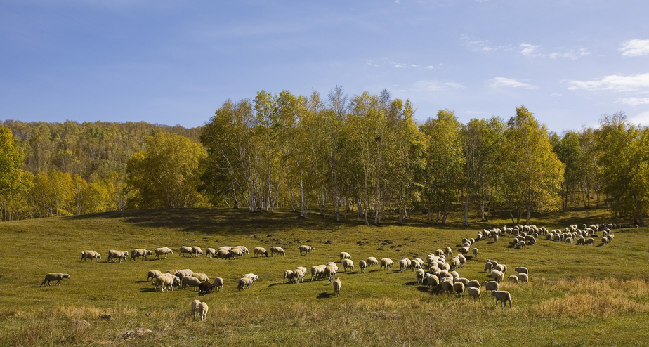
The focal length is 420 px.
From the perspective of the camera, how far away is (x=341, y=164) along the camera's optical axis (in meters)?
65.4

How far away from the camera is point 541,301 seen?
21.4 m

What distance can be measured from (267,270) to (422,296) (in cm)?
1427

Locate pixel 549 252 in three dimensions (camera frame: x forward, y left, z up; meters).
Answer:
(41.49, -22.35, -7.83)

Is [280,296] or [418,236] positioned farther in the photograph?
[418,236]

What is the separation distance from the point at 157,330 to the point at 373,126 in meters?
50.2

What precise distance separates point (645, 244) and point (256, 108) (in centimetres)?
5415

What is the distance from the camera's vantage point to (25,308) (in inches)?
879

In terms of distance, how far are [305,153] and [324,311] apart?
47.3 meters

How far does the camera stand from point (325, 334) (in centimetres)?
1561

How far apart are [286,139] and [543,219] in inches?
1881

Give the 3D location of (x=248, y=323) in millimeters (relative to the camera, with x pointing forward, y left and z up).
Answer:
(18062, 3202, -6368)

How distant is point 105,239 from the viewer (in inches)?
1948

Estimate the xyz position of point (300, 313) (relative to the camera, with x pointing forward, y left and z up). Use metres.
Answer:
(19.82, 1.09, -6.55)

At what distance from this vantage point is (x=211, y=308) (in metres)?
22.1

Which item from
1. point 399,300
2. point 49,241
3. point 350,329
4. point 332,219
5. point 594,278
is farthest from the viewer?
point 332,219

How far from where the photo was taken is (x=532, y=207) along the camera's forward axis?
67.9 meters

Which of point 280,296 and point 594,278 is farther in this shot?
point 594,278

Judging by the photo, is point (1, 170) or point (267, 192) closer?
point (1, 170)

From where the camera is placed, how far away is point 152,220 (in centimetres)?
6024

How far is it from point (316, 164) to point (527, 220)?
34257 millimetres

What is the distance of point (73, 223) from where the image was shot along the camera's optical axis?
5651 centimetres

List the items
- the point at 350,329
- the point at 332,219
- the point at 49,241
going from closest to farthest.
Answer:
the point at 350,329 < the point at 49,241 < the point at 332,219
